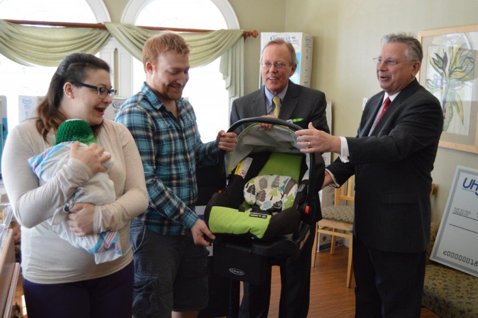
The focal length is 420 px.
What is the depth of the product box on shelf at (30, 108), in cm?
309.4
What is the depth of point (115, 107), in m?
3.236
